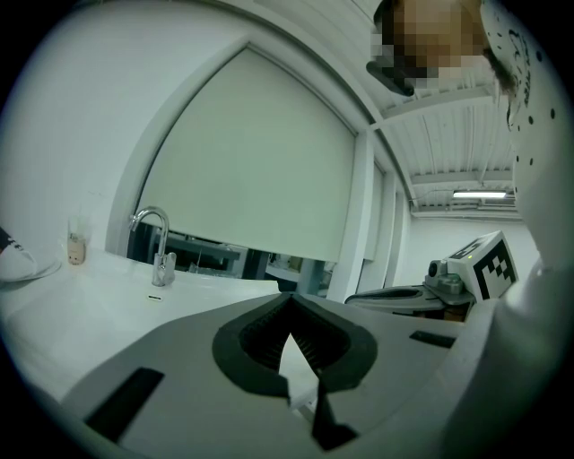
Prompt: what is distance between point (267, 181) and point (332, 298)
A: 1.21 meters
B: 3.79 meters
C: 0.69 meters
D: 2.14 meters
Response: A

Prompt: what is distance between the faucet at pixel (165, 264) and point (201, 142)
A: 0.63 meters
B: 0.97 meters
C: 1.48 meters
D: 0.41 meters
Response: A

Prompt: what is distance between point (372, 224) and point (367, 114)
A: 0.98 meters
B: 2.27 meters
C: 0.64 meters
D: 1.49 meters
Response: D

Prompt: what is distance between point (390, 265) and point (408, 262)
A: 1.39 meters
B: 0.64 meters
C: 0.14 meters
D: 0.29 meters
Response: A

Prompt: I want to know how far the faucet at pixel (165, 264) is from the camera.
A: 0.67 meters
B: 0.32 meters
Response: B

